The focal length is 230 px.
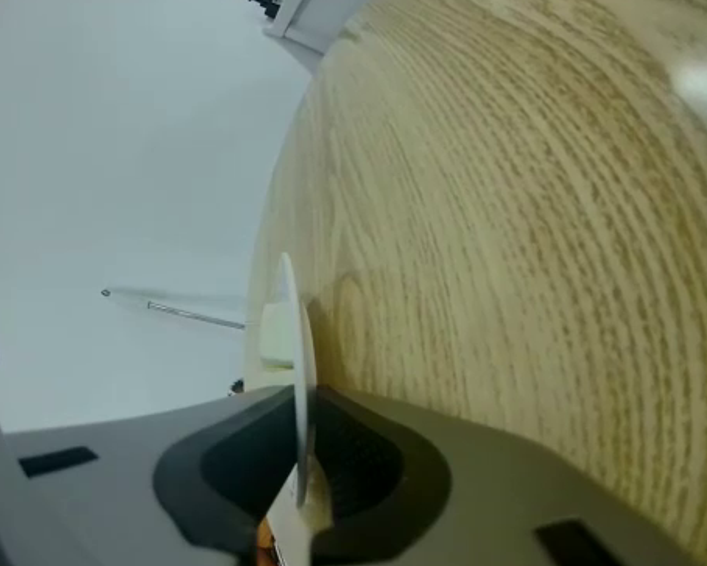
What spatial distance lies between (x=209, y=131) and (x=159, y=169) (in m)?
0.20

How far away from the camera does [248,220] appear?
72.5 cm

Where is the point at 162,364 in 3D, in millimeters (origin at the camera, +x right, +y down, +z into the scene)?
(-721, 325, 706)

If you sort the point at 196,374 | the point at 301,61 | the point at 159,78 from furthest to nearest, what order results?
the point at 196,374 → the point at 301,61 → the point at 159,78

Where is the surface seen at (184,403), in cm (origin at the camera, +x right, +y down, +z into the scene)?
(-70.0, 52.6, 78.9)

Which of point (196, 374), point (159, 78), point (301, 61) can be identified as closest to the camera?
point (159, 78)

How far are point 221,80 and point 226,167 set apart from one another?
0.984 feet

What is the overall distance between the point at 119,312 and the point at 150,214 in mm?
374

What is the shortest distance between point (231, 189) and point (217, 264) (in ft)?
0.85

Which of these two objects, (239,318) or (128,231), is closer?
(128,231)

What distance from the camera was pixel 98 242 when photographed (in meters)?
0.49

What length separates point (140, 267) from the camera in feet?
1.93

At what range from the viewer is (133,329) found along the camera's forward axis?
0.62 m

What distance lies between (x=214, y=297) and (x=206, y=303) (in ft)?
0.12

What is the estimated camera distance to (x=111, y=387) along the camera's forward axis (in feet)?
2.02

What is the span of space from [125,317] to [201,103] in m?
0.78

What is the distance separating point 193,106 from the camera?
1.707ft

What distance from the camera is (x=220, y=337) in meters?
0.79

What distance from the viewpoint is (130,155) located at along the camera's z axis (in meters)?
0.47

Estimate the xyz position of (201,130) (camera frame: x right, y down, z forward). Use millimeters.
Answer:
(-462, -483, 559)

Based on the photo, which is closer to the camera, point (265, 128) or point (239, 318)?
point (265, 128)

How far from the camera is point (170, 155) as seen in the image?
1.763 feet
